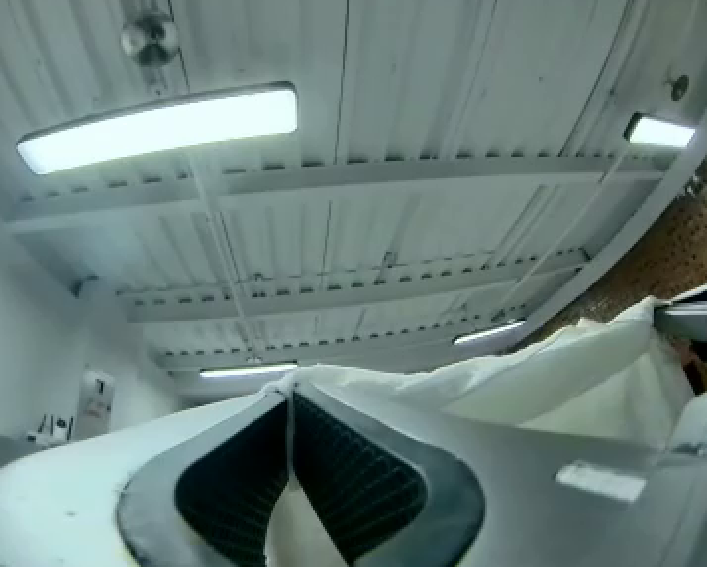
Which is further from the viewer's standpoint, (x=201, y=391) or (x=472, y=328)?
(x=472, y=328)

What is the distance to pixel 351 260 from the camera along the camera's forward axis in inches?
98.73

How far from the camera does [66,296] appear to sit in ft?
5.36

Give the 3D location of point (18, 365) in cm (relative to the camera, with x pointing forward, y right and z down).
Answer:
(111.2, -198.0, 62.3)

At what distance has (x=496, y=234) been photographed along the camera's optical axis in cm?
271.1

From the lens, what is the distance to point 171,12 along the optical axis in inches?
28.16

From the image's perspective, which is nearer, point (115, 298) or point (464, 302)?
point (115, 298)

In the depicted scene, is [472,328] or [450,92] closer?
[450,92]

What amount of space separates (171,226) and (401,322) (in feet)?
10.06

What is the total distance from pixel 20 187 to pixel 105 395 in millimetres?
1728

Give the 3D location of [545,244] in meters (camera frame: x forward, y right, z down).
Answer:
(3.176, 2.136, -0.364)

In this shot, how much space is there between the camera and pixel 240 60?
98.3 cm

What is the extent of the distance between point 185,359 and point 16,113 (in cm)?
351.2

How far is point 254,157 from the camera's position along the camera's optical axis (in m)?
1.43

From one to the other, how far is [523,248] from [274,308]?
2616mm

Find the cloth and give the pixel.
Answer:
[569,385]

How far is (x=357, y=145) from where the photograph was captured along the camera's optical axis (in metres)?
1.55

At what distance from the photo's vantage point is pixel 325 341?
4.09 metres
